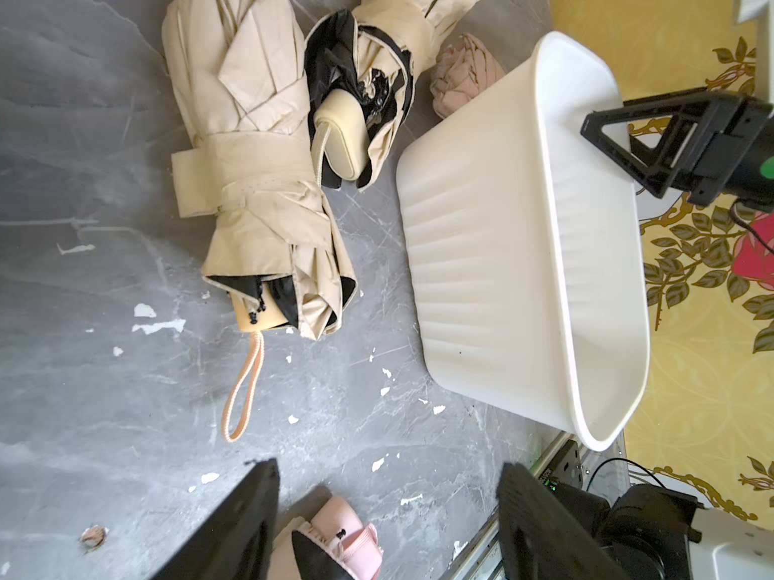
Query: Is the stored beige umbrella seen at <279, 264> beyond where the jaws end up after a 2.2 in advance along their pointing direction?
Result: Yes.
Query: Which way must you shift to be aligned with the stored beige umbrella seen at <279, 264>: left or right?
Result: Left.
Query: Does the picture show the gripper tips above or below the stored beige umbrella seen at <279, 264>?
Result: Below.
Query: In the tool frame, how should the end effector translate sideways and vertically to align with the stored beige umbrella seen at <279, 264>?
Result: Left 2.0 in / up 1.0 in.
